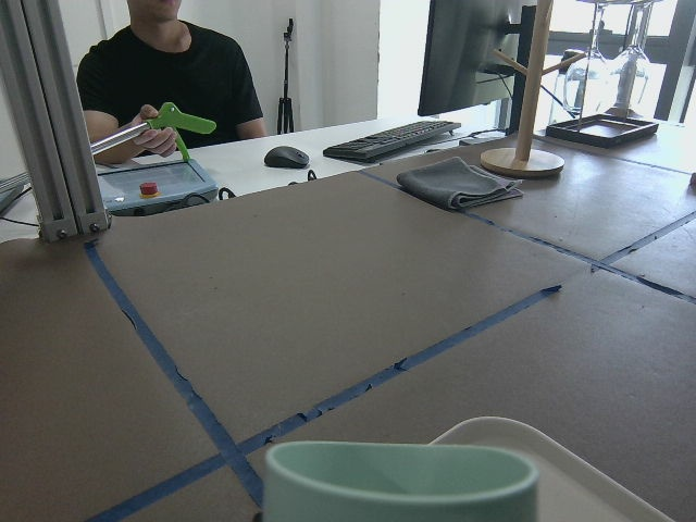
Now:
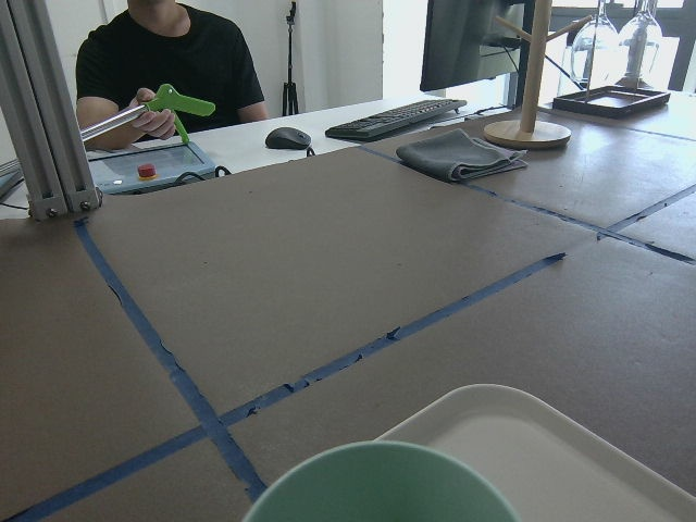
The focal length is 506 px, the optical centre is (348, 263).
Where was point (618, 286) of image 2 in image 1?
[612, 319]
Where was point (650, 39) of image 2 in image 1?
[640, 71]
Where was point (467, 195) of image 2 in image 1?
[466, 223]
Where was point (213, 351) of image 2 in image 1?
[228, 379]
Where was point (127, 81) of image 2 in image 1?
[128, 96]
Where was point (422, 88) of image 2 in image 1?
[420, 113]
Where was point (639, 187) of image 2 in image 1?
[631, 219]
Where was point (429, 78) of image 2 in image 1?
[426, 104]
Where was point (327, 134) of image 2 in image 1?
[325, 153]
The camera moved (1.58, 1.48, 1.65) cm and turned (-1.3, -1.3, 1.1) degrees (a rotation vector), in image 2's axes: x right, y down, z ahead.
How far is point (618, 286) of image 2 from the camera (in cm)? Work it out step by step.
Same point in image 1: (612, 319)
Lens distortion: small
Without the rotation = (612, 319) rotated by (1.3, 1.3, -1.1) degrees = (627, 303)
Disparity in y = 303 - 286 = 17 px
Pixels from centre = 303 - 263 = 40 px
Depth = (focal length * move down - pixels from centre * move ahead) / disparity = (506 * 1.48 - 40 * 1.65) / 17 = (748.88 - 66) / 17 = 682.88 / 17 = 40.2 cm
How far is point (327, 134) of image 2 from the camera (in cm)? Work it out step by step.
Same point in image 1: (325, 153)
Lens distortion: small
Without the rotation = (325, 153) rotated by (1.3, 1.3, -1.1) degrees = (334, 141)
Disparity in x = 334 - 327 = 7 px, too small to triangulate
Estimated depth ~ 122.7 cm
